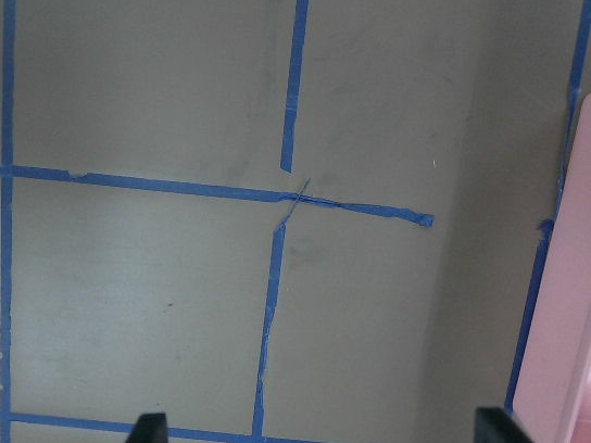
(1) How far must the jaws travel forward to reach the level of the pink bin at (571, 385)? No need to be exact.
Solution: About 21 centimetres.
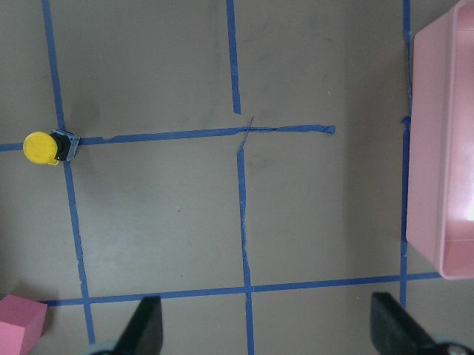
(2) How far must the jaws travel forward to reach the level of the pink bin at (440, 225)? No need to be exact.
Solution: About 25 centimetres.
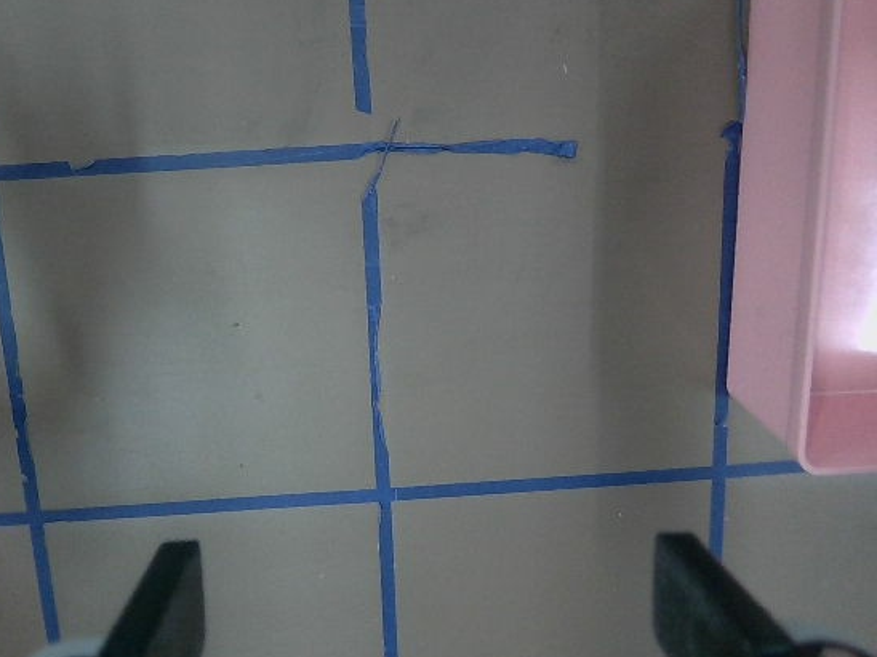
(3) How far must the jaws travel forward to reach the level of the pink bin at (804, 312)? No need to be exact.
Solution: About 25 centimetres.
